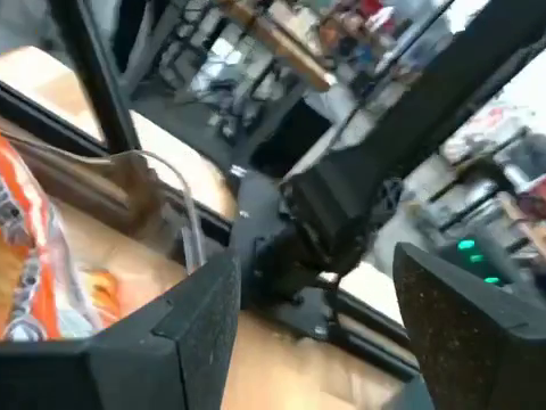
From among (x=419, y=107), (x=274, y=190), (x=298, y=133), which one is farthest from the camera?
(x=298, y=133)

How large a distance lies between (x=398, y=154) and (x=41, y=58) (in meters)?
0.390

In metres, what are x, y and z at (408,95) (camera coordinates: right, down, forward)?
(0.099, -0.080, 0.269)

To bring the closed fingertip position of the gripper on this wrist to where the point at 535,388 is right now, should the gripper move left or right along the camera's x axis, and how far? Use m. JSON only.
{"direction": "right", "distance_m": 0.027}

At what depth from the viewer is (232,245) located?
369 millimetres

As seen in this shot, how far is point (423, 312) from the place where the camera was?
8.3cm

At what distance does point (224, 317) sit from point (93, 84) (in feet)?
0.708

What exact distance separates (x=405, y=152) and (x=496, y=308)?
0.218 metres

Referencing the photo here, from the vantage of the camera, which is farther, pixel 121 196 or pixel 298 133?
pixel 298 133

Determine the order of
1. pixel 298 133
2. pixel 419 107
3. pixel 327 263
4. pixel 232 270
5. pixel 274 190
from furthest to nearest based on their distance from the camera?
1. pixel 298 133
2. pixel 274 190
3. pixel 327 263
4. pixel 419 107
5. pixel 232 270

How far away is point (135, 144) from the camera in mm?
276

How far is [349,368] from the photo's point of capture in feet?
1.333

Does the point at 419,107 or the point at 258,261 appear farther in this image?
the point at 258,261

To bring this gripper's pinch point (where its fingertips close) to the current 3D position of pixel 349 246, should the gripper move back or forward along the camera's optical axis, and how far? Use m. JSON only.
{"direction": "forward", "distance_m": 0.199}

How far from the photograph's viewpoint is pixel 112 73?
24.7 cm

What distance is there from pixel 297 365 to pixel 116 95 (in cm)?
28.8

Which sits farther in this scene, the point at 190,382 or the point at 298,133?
the point at 298,133

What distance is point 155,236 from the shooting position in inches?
12.88

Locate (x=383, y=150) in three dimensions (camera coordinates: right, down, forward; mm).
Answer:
(83, -41, 279)

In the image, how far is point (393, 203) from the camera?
11.67 inches

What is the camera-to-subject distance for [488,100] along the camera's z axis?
0.261 metres

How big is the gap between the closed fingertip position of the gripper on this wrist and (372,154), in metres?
0.195

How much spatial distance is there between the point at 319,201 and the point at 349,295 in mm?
205

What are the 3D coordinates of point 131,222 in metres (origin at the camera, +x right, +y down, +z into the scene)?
(-0.121, 0.015, 0.318)

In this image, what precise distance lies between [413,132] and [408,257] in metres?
0.192

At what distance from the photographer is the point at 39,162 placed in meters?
0.297

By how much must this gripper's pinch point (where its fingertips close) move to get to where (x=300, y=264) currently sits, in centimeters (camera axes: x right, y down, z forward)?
(1.4, 3.5, 22.6)
